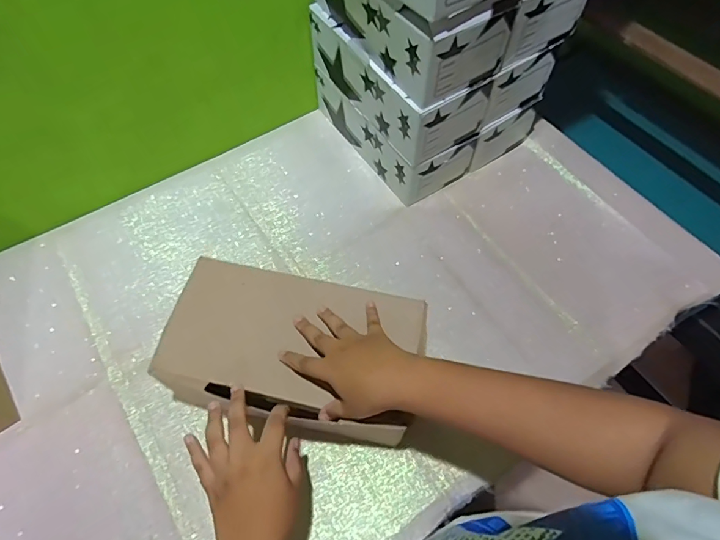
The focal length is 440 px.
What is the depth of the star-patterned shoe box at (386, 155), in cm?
71.5
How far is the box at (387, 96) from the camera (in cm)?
63.3
